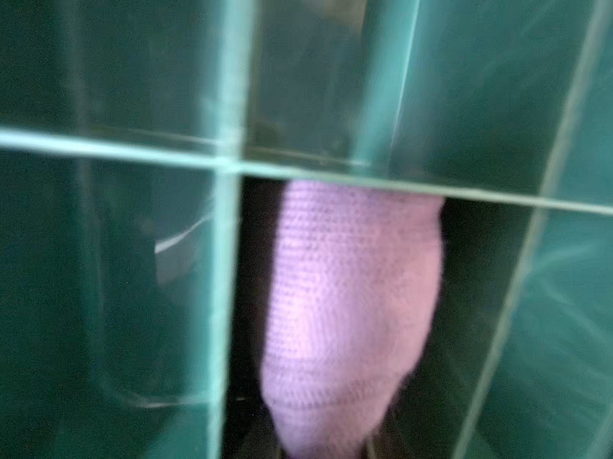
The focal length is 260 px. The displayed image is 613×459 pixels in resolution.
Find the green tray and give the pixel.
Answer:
[228,254]

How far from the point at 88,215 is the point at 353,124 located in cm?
10.5

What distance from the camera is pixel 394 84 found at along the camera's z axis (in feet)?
0.343

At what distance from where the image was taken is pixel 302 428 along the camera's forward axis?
58 millimetres

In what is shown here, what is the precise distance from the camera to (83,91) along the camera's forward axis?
8.8 centimetres

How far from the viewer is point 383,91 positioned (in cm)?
10.5

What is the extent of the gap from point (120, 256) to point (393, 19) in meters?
0.137

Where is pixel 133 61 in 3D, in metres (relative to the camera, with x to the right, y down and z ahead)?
(-0.058, -0.053, 0.089)

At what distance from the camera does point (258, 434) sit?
0.198 ft

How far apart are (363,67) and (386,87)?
12 mm

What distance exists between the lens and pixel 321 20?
3.72 inches

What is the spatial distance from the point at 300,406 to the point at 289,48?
107mm

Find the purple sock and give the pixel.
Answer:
[350,297]

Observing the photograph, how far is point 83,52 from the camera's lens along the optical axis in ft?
0.283

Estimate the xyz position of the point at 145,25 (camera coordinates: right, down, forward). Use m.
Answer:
(-0.053, -0.064, 0.087)

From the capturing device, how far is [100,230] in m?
0.099
